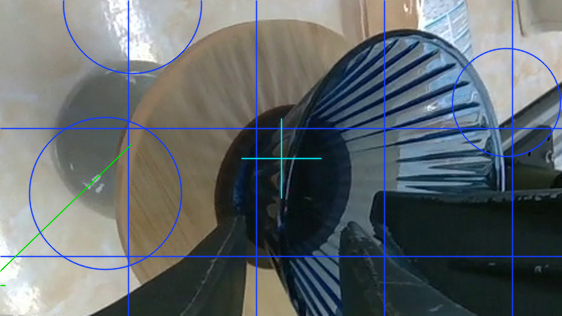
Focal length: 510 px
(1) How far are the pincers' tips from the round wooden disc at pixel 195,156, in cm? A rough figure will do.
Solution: 4 centimeters away.
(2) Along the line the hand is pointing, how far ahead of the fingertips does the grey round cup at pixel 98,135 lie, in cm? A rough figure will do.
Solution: Looks like 11 centimeters.
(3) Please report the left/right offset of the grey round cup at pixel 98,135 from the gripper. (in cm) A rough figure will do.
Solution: Looks like 11 centimeters left.
